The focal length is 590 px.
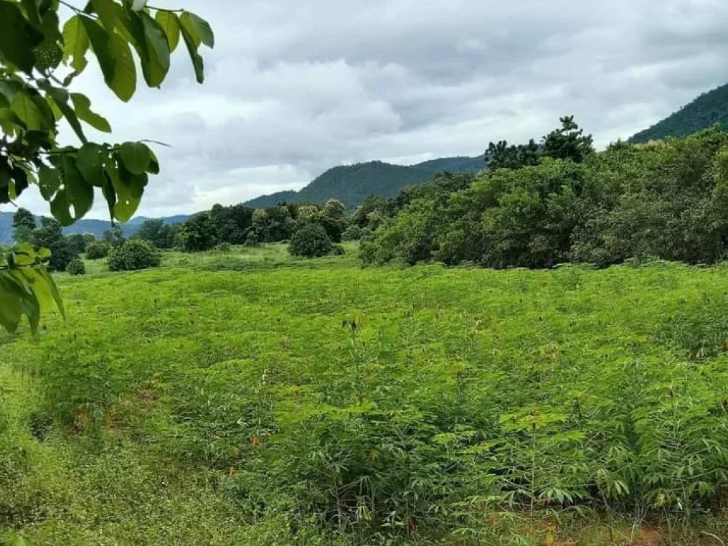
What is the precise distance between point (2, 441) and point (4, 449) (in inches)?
3.8

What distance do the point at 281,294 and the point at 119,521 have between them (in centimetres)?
875

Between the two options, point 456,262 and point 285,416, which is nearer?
point 285,416

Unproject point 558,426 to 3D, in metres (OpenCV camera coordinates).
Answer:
(1.26, 1.00, 3.84)

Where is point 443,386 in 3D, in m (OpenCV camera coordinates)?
(0.59, 0.83, 4.34)

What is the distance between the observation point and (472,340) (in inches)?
252

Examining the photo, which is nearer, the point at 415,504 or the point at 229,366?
the point at 415,504

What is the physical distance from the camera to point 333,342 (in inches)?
213

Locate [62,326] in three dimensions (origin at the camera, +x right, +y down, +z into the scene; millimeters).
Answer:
(-4249, 758, 8319)

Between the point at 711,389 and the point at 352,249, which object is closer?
the point at 711,389

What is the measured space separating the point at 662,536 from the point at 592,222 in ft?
54.4

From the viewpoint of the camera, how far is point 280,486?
3.73 metres

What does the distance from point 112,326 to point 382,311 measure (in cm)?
383

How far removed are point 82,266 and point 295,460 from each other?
1105 inches

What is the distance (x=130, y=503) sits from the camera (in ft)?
12.1

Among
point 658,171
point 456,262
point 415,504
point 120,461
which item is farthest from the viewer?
point 456,262

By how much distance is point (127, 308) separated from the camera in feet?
33.9

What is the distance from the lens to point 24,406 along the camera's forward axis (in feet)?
17.8

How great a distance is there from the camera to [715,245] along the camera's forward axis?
596 inches

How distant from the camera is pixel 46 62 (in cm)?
72

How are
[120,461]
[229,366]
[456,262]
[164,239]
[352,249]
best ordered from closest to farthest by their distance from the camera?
1. [120,461]
2. [229,366]
3. [456,262]
4. [352,249]
5. [164,239]

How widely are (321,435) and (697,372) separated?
2.71m

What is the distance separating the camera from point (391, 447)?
343 cm
